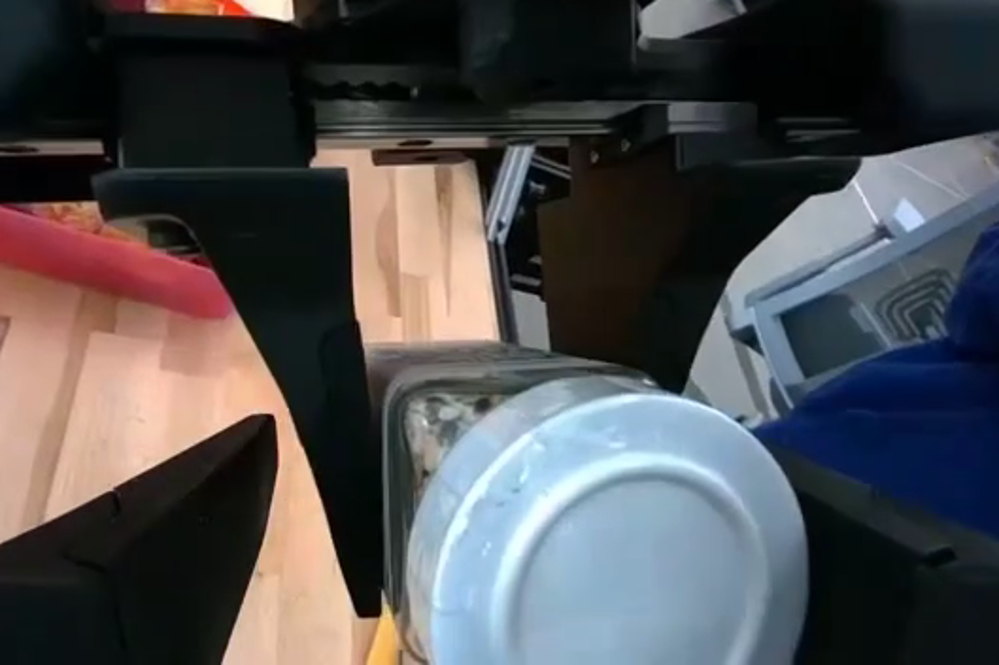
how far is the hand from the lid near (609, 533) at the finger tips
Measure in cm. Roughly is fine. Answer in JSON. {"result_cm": 5}
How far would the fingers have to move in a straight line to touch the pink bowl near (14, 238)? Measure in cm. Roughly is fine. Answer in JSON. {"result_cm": 35}
